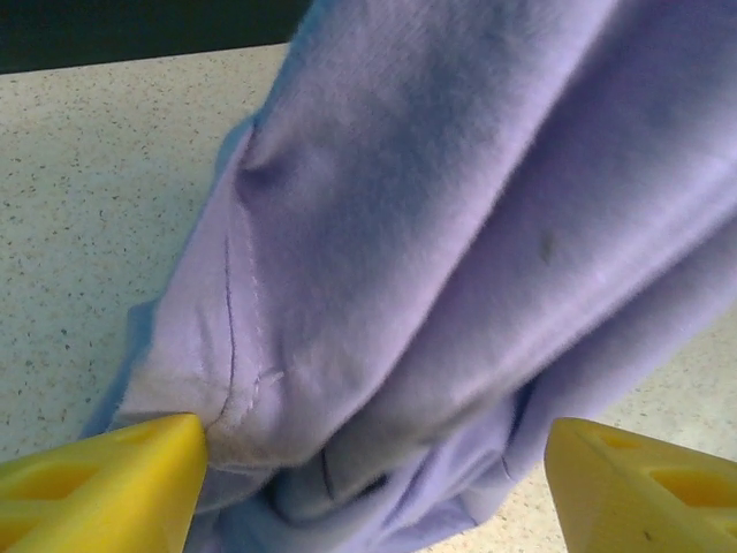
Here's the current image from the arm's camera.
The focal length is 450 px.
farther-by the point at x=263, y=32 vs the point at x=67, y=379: 22.4 cm
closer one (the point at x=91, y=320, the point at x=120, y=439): the point at x=120, y=439
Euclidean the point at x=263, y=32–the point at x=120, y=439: 53.4 cm
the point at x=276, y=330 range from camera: 8.8 cm
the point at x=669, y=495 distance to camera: 6.5 cm
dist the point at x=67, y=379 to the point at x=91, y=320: 4.2 cm
